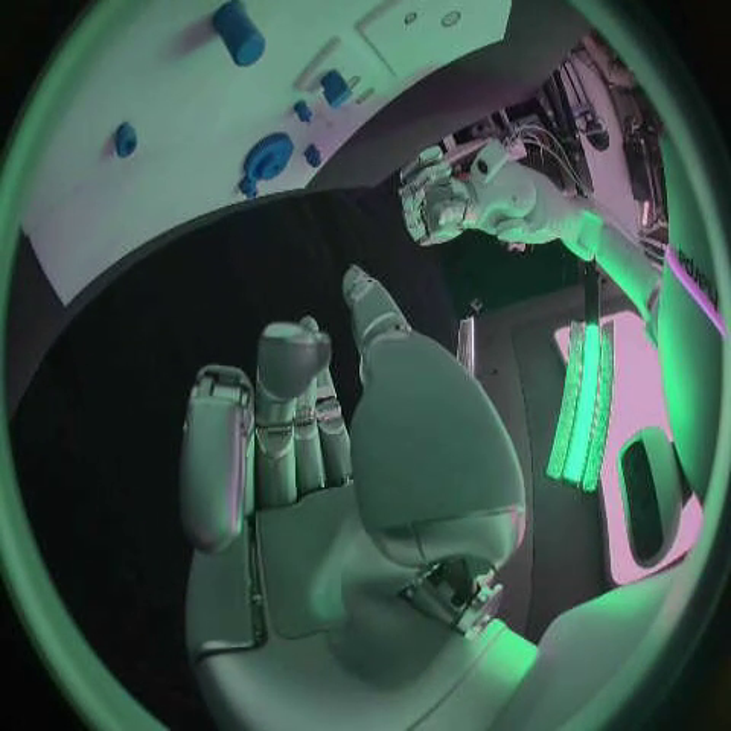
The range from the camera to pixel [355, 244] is 1.02 metres.
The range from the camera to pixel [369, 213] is 1.17 metres.
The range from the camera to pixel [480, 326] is 2.45 metres.
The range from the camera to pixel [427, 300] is 1.82 metres.
